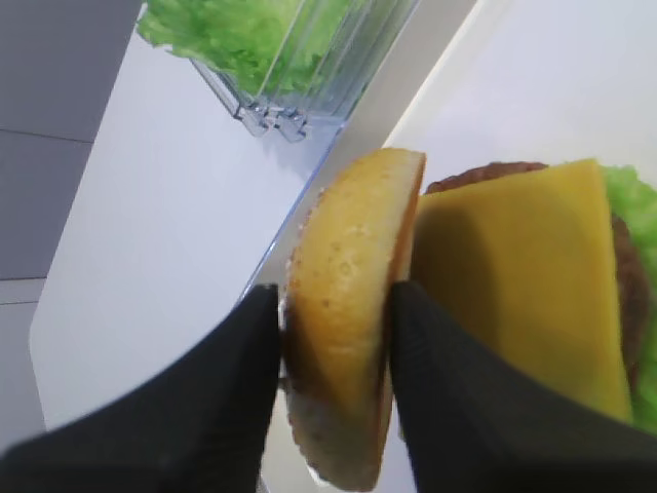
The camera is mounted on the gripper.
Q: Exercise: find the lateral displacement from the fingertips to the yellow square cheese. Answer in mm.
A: right by 57 millimeters
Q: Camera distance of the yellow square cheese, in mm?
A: approximately 157 millimeters
